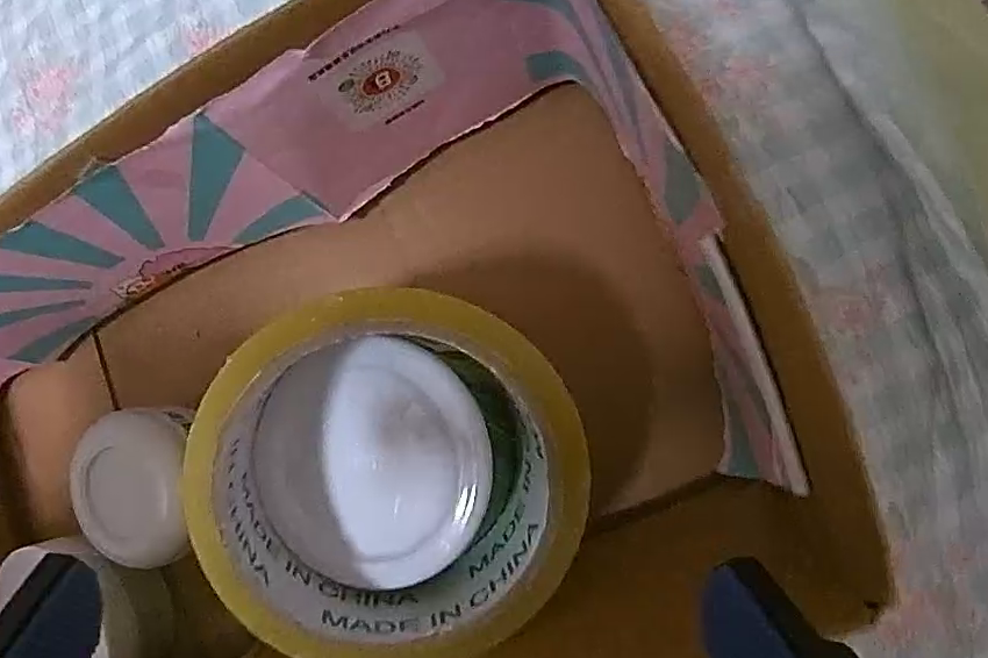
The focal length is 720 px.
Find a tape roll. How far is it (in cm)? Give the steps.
Pixel: (430, 624)
Edge pixels: (183, 482), (588, 482)
Apparent span = 588 - 183 = 405 px
Actual span ~ 9.3 cm
Depth = focal length * actual span / apparent span = 720 * 9.3 / 405 = 16.5 cm
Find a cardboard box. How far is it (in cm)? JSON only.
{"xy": [527, 220], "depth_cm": 21.6}
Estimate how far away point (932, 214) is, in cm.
16.7
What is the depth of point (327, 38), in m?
0.151
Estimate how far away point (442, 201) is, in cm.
22.5
